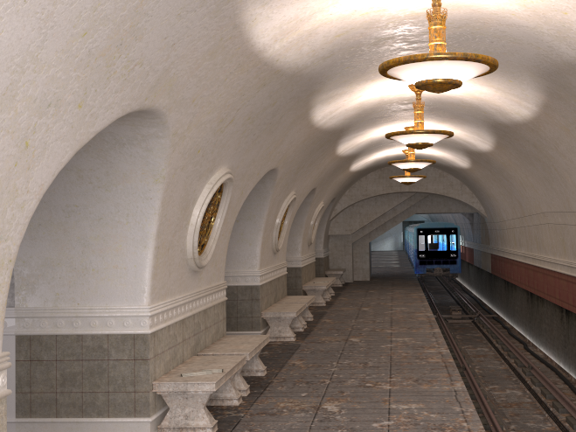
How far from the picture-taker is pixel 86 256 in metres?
7.49

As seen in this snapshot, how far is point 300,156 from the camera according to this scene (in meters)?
13.0

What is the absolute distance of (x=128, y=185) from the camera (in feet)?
23.5

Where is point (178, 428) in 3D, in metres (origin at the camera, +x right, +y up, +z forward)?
(-1.02, -2.01, 7.47)

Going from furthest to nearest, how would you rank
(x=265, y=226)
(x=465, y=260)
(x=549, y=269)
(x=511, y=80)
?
(x=465, y=260) > (x=549, y=269) > (x=265, y=226) > (x=511, y=80)

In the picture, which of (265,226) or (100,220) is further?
(265,226)

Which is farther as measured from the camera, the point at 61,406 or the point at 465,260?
the point at 465,260

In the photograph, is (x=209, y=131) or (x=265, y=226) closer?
(x=209, y=131)

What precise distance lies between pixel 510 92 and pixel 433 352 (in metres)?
4.08

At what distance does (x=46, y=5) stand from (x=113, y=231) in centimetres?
380

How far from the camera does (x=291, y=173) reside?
1350cm

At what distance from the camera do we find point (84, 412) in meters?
7.50

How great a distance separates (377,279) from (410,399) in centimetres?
2000

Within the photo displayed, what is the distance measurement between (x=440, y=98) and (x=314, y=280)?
388 inches

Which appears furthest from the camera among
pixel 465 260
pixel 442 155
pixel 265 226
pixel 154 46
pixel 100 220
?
pixel 465 260

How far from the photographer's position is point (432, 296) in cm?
3266

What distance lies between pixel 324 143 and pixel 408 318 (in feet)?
14.8

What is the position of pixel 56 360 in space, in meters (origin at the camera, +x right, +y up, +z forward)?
(-2.17, -1.36, 7.54)

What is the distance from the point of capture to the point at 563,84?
8.77 meters

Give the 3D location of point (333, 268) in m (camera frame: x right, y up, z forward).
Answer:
(1.59, -1.84, 27.02)

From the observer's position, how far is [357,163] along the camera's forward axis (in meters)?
20.7

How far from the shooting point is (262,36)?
651 centimetres

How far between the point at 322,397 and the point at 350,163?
1106 cm
